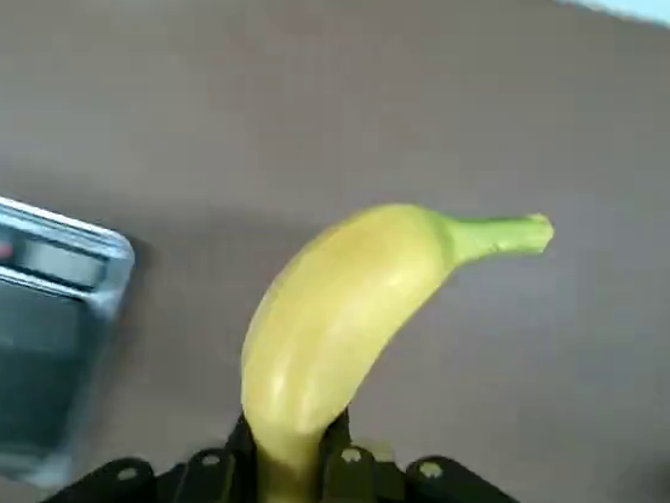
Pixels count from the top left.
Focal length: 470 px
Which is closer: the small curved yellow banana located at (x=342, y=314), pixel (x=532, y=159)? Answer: The small curved yellow banana located at (x=342, y=314) and pixel (x=532, y=159) differ in depth, and the closer of them is the small curved yellow banana located at (x=342, y=314).
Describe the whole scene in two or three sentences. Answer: A black gripper at the bottom of the view holds a yellow banana whose green stem points to the right. At the left edge, part of a silver and dark device with rounded corners and a small display-like panel rests on a plain greyish-brown surface. A small pale patch is visible in the top right corner.
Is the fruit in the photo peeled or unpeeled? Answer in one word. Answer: Unpeeled
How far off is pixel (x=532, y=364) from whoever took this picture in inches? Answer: In this image, the depth of pixel (x=532, y=364) is roughly 15.8 inches.
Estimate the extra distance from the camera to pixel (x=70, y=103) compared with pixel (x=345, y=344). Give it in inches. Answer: Relative to pixel (x=345, y=344), pixel (x=70, y=103) is further back by 10.5 inches.
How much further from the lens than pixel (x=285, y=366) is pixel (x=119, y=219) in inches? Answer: Along the optical axis, pixel (x=119, y=219) is offset behind pixel (x=285, y=366) by 10.5 inches.
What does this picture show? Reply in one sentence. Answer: A yellow banana with a green stem is held between black gripper fingers above a plain greyish-brown surface.
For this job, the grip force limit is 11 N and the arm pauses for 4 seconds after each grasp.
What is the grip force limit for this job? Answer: 11 N
